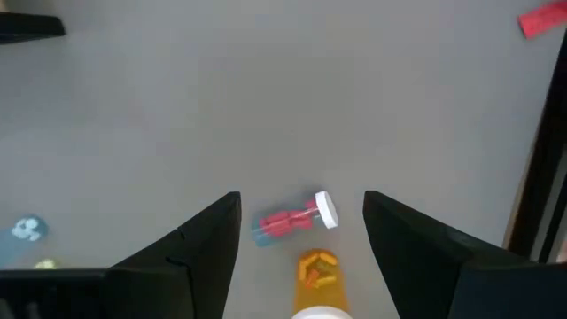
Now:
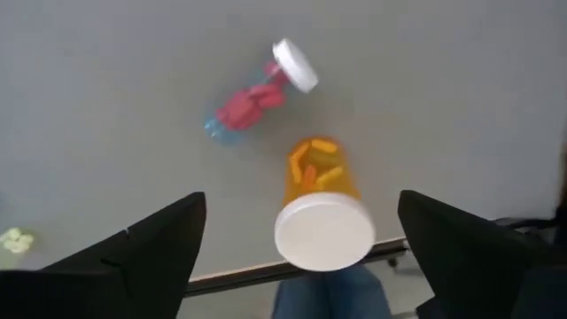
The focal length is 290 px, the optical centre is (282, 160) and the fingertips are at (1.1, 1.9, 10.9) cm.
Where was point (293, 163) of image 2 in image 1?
[302, 266]
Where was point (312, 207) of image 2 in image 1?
[317, 317]
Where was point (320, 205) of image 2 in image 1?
[321, 317]
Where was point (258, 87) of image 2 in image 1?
[296, 215]
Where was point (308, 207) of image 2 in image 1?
[314, 317]
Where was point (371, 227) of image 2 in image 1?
out of view
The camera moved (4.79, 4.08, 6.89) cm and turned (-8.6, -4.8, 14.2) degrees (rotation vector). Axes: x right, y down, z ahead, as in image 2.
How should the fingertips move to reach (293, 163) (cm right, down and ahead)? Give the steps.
In image 1: (302, 266)
Lens distortion: small
Corrected for the turn = (302, 266) rotated by (8.6, 4.8, -14.2) degrees = (345, 210)
Shift in x = 345 - 293 = 52 px
Pixels from centre = 345 - 282 = 63 px
Depth = (focal length * move right - pixels from centre * move ahead) / shift = (290 * 4.79 - 63 * 6.89) / 52 = (1389.1 - 434.07) / 52 = 955.03 / 52 = 18.4 cm
Right of the camera = (x - centre x) * depth / focal length = (293 - 282) * 18.4 / 290 = 0.7 cm
Down from the camera = (y - centre y) * depth / focal length = (163 - 160) * 18.4 / 290 = 0.2 cm
Offset = (right, down, depth) - fingertips = (0.7, 0.2, 18.4) - (1.1, 1.9, 10.9) = (-0.4, -1.7, 7.5) cm
If I closed now, would that point be between the fingertips? no
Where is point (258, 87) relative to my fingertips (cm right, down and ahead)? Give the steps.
In image 1: (296, 215)
Lens distortion: small
Corrected for the turn = (296, 215) rotated by (8.6, 4.8, -14.2) degrees = (328, 163)
Shift in y = 163 - 87 = 76 px
Pixels from centre = 163 - 160 = 3 px
Depth = (focal length * move down - pixels from centre * move ahead) / shift = (290 * 4.08 - 3 * 6.89) / 76 = (1183.2 - 20.67) / 76 = 1162.53 / 76 = 15.3 cm
Right of the camera = (x - centre x) * depth / focal length = (258 - 282) * 15.3 / 290 = -1.3 cm
Down from the camera = (y - centre y) * depth / focal length = (87 - 160) * 15.3 / 290 = -3.9 cm
Offset = (right, down, depth) - fingertips = (-1.3, -3.9, 15.3) - (1.1, 1.9, 10.9) = (-2.4, -5.8, 4.4) cm
If I closed now, would that point be between the fingertips? no
